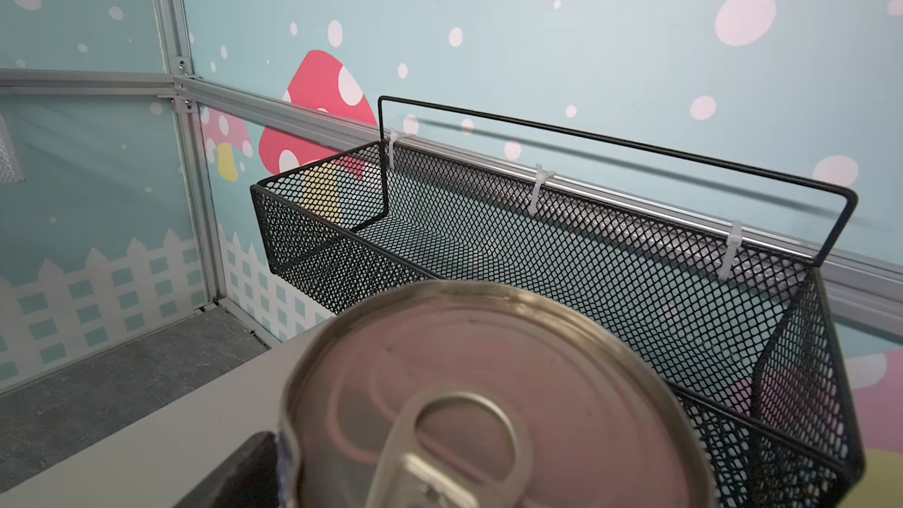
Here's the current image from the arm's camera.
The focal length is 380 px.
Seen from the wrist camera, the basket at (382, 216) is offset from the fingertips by 68 millimeters to the left.
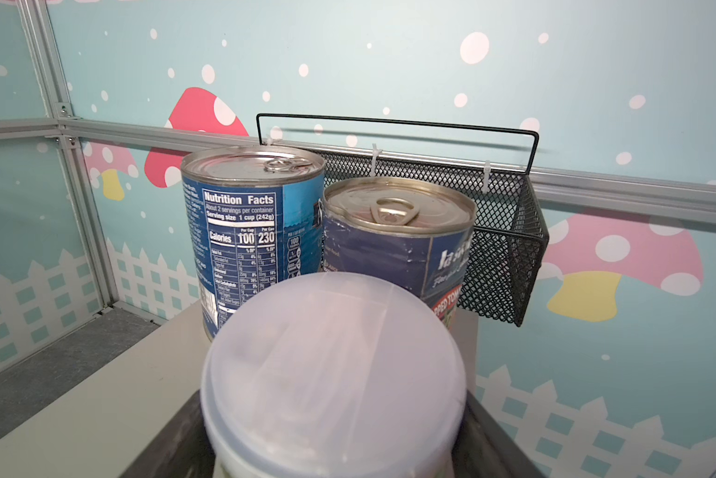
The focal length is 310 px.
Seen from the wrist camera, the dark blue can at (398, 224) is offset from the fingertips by 28 millimeters to the right.
